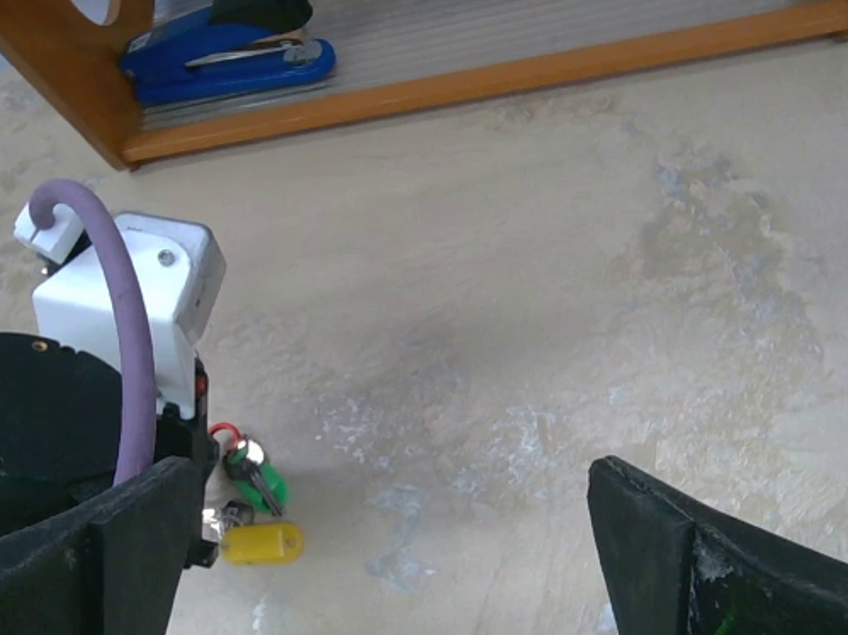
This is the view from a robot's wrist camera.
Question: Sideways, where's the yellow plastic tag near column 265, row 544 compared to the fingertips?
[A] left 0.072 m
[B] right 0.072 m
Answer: [A]

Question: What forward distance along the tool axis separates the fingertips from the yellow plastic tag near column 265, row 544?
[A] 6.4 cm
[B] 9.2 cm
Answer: [B]

